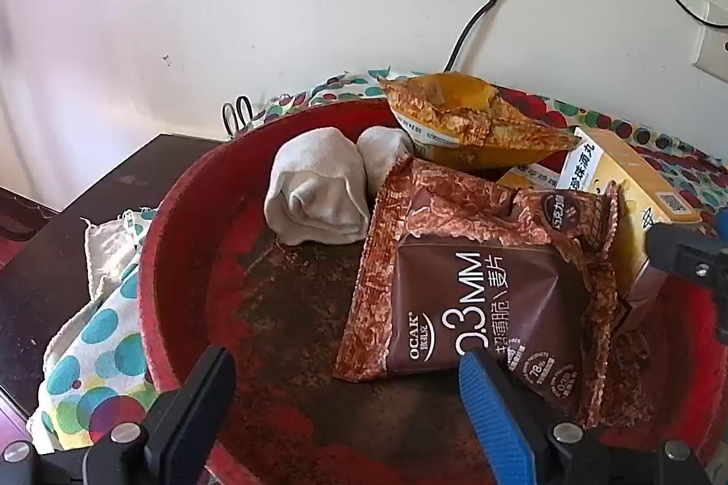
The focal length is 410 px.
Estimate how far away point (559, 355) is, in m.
0.132
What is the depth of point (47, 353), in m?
0.260
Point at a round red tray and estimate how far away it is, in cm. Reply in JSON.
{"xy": [194, 207], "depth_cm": 21.5}
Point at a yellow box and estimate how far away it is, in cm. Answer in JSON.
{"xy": [638, 187], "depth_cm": 15.2}
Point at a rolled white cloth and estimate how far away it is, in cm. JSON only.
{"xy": [313, 187], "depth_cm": 20.8}
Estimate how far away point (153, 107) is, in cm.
64.2
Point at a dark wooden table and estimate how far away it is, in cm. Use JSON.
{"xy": [76, 247], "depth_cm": 43.8}
